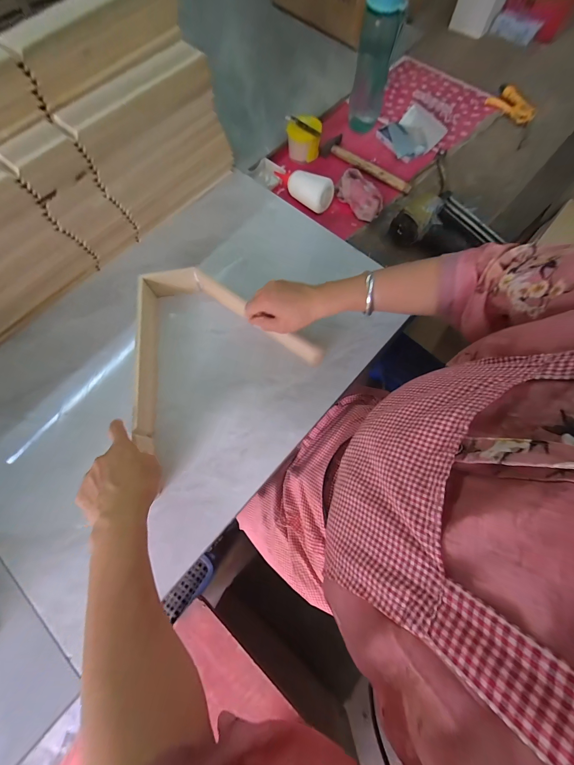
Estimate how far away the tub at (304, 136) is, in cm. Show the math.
Edges: (303, 115), (303, 163)
Actual span across the line of sight ≈ 11.7 cm
Span in pixels = 163 - 115 = 48 px
Focal length ≈ 270 px
Distance from the camera = focal length × actual span / span in pixels = 270 × 11.7 / 48 = 65.8 cm
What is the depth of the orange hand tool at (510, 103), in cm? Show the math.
Edges: (489, 95), (531, 122)
Actual span across the line of sight ≈ 13.1 cm
Span in pixels = √((531 - 489)² + (122 - 95)²) = 50 px
Distance from the camera = focal length × actual span / span in pixels = 270 × 13.1 / 50 = 70.7 cm
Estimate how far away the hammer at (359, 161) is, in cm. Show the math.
Edges: (321, 144), (411, 186)
Actual span across the line of sight ≈ 23.9 cm
Span in pixels = √((411 - 321)² + (186 - 144)²) = 99 px
Distance from the camera = focal length × actual span / span in pixels = 270 × 23.9 / 99 = 65.2 cm
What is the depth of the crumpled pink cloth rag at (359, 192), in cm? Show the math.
Edges: (342, 175), (378, 215)
Actual span across the line of sight ≈ 12.0 cm
Span in pixels = √((378 - 342)² + (215 - 175)²) = 54 px
Distance from the camera = focal length × actual span / span in pixels = 270 × 12.0 / 54 = 60.0 cm
